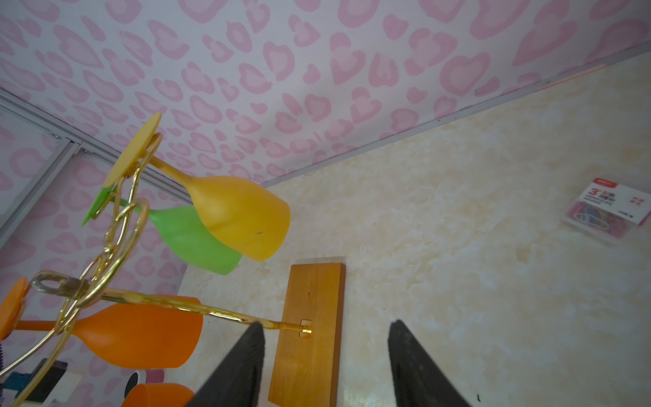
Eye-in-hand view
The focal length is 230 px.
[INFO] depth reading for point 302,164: 25.5 in
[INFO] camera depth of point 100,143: 26.4 in
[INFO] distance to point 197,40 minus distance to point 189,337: 4.5 in
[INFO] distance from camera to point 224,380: 2.5 in
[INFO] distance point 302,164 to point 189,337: 18.1 in
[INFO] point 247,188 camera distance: 10.3 in
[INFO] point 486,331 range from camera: 10.9 in
